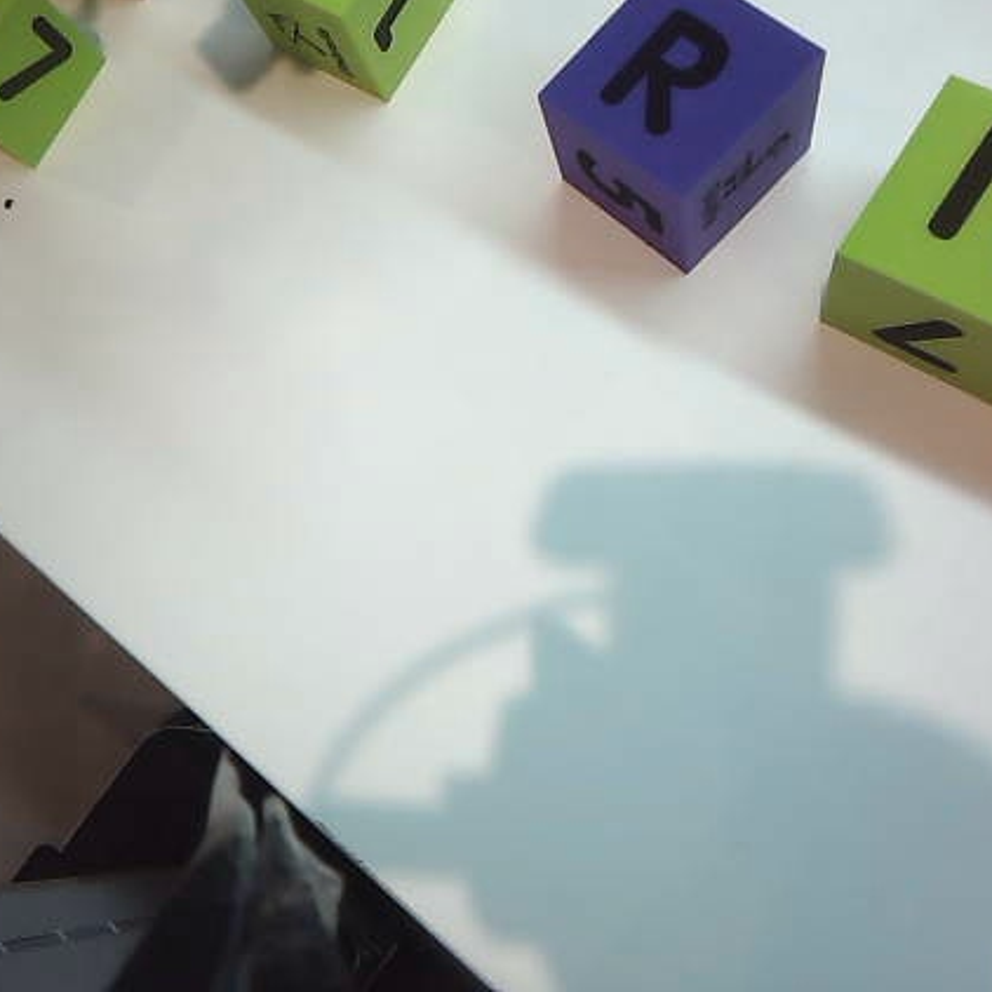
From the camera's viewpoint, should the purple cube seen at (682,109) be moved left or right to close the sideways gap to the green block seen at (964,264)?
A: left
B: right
B
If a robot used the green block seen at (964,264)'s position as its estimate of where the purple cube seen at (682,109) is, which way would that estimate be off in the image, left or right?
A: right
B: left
A
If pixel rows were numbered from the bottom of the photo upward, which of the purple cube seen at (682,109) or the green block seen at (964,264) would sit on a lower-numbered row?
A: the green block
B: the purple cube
A
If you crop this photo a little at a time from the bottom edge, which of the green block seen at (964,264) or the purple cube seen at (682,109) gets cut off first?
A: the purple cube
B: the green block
B
